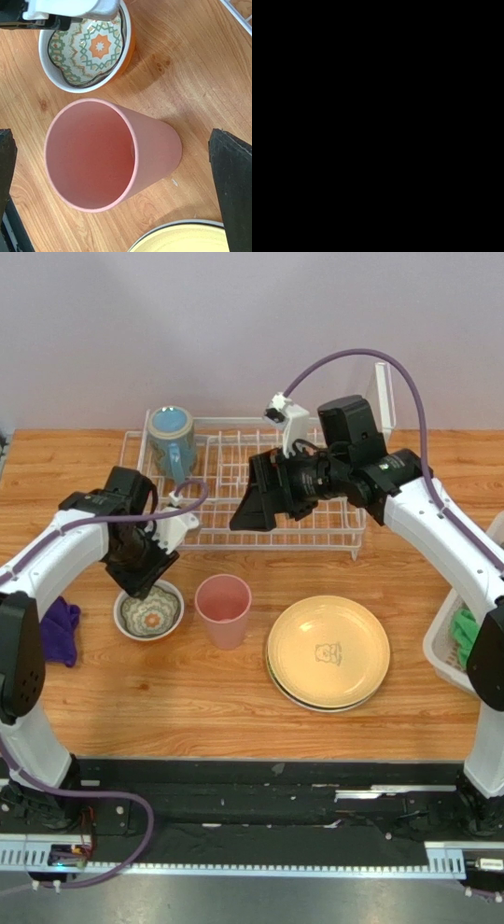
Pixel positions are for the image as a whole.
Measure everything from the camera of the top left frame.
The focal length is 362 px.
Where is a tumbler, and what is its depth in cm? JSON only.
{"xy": [95, 152], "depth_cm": 34.2}
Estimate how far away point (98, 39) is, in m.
0.42
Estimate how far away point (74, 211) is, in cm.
43.4
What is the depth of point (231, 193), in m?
0.12
